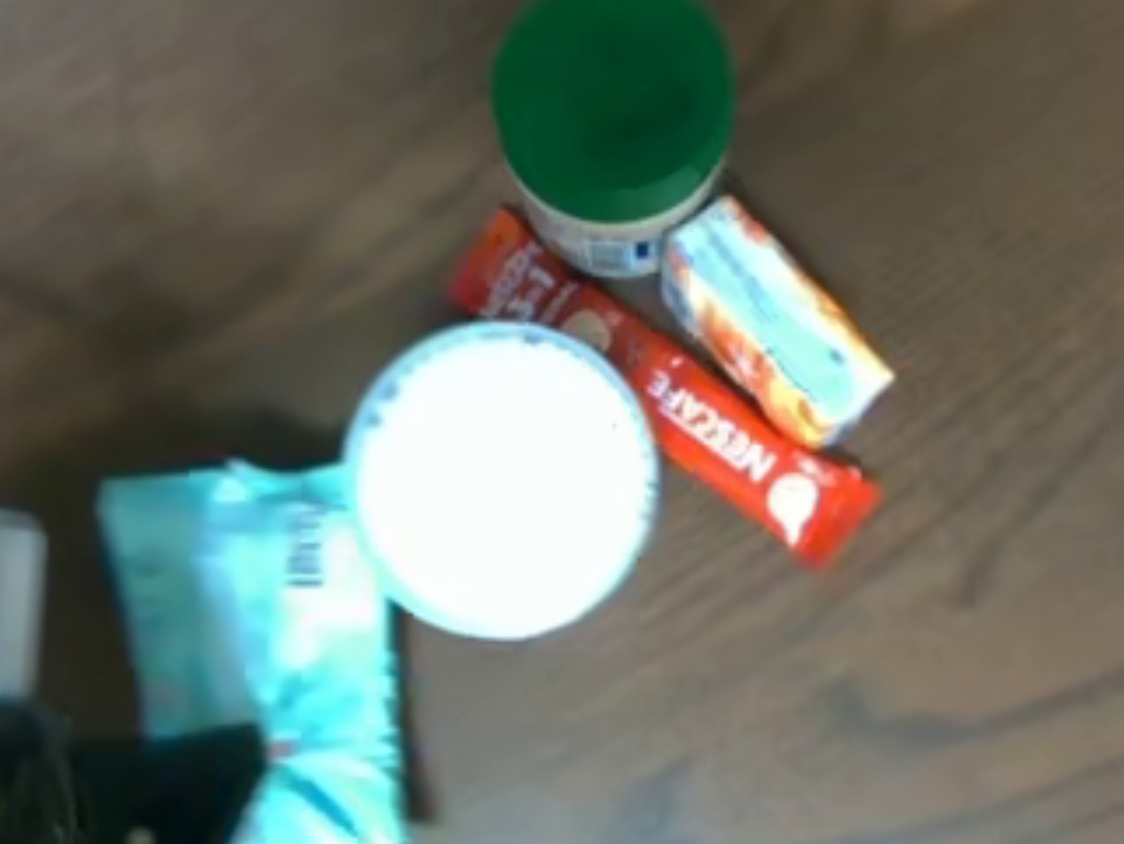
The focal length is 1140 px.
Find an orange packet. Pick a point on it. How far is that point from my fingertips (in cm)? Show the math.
Where the fingertips would meet: at (624, 815), depth ~ 9.5 cm
Orange packet: at (814, 495), depth ~ 35.3 cm
Forward = object depth - fingertip depth = 35.3 - 9.5 = 25.8 cm
Right of the fingertips ~ 5.8 cm
Down from the fingertips ~ -0.5 cm
Distance = sqrt(forward**2 + right**2 + down**2) = sqrt(25.8**2 + 5.8**2 + (-0.5)**2) = 26.4 cm
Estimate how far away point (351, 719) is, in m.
0.327
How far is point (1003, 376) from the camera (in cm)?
37.1
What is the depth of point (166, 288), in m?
0.387
